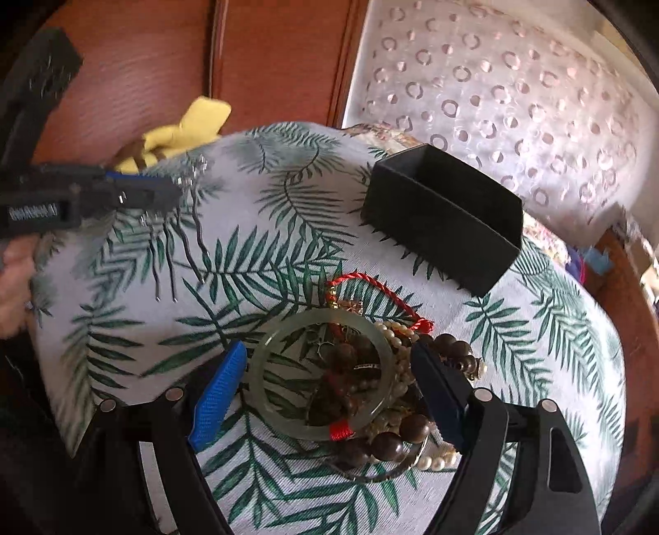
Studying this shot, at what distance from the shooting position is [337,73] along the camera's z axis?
0.971 meters

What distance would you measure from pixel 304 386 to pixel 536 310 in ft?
0.738

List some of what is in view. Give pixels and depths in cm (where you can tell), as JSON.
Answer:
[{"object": "red cord", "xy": [371, 288]}, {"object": "comb", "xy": [186, 245], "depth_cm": 17.1}, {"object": "wooden headboard", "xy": [144, 62]}, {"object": "open black box", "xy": [445, 218], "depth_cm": 16.4}, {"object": "pale green bangle", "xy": [321, 375]}]

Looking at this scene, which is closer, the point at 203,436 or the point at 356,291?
the point at 203,436

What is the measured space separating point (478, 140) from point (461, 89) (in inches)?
16.91

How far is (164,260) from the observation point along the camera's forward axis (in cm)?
15.9

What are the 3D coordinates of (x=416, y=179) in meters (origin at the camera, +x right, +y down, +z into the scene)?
(0.103, -0.116, 0.270)

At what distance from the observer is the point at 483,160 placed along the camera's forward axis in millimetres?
1542

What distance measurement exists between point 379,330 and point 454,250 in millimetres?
97

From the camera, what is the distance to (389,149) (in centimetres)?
108.8

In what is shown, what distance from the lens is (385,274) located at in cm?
18.2

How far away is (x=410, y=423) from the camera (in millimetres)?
91

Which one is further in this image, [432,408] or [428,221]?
[428,221]

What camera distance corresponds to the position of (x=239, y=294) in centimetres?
15.2

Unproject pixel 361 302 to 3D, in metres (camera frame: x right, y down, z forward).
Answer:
(0.022, 0.016, 0.162)

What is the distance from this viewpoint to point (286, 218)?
20.6 centimetres

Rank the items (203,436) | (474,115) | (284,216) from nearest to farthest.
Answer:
(203,436), (284,216), (474,115)

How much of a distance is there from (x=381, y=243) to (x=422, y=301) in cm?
6.1
